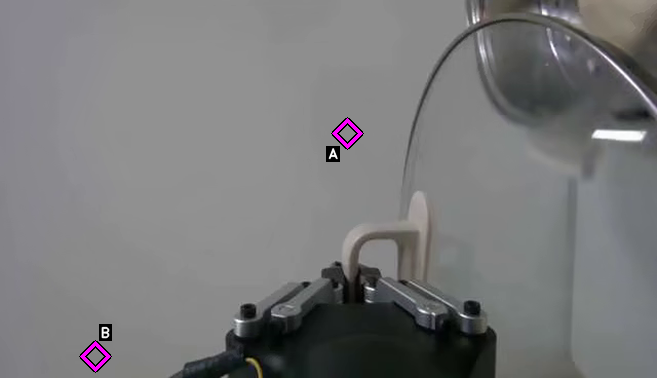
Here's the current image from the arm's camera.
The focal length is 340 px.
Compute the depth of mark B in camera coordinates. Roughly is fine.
699 mm
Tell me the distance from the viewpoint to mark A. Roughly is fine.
565 mm
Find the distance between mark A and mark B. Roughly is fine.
697 mm
